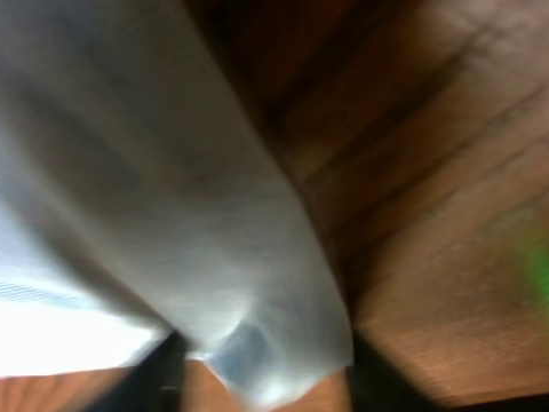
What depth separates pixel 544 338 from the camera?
0.108 metres

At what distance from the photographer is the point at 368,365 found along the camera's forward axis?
0.068 metres

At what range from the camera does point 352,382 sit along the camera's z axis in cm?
7.2

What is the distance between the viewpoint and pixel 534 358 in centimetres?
11.9

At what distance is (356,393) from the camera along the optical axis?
7.0 centimetres

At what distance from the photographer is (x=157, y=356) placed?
7.1 cm

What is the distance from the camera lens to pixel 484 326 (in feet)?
0.342

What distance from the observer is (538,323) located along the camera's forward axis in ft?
0.334
